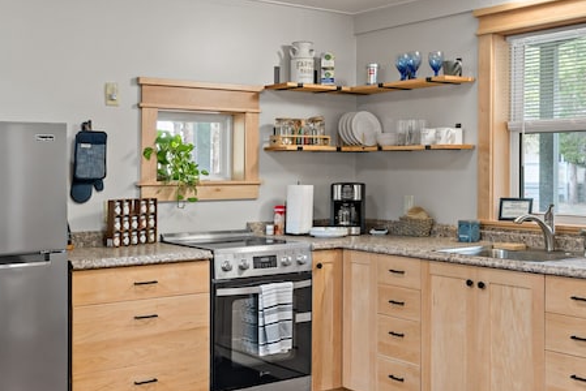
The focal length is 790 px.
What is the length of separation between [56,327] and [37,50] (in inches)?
57.4

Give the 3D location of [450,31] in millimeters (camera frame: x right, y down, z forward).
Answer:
(919, -953, 4573)

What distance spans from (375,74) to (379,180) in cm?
70

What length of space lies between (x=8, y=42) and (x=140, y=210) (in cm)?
107

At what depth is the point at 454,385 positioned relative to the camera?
12.3ft

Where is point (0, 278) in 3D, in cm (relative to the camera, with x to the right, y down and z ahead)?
(-120, 34, 328)

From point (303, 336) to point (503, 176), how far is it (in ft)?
4.70

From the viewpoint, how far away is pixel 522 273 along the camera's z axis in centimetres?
340

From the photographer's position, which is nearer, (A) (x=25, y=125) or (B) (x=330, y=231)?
(A) (x=25, y=125)

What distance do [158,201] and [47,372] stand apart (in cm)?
127

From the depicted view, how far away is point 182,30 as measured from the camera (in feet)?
14.7

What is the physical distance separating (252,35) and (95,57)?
3.31ft

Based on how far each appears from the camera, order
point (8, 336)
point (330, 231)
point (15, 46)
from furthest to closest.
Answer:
point (330, 231) → point (15, 46) → point (8, 336)

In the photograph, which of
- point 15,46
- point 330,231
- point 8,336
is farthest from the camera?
point 330,231

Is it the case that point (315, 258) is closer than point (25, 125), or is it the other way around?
point (25, 125)

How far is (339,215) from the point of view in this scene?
4.91 m

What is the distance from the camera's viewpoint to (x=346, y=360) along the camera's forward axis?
14.3ft

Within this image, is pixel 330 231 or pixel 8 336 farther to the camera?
pixel 330 231

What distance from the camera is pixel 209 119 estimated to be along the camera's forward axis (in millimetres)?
4727

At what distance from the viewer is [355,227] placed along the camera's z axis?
4874mm

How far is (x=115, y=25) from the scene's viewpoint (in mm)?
4245

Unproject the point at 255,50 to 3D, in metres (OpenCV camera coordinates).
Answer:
(-0.23, -0.88, 4.77)

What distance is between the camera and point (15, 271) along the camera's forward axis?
332 centimetres
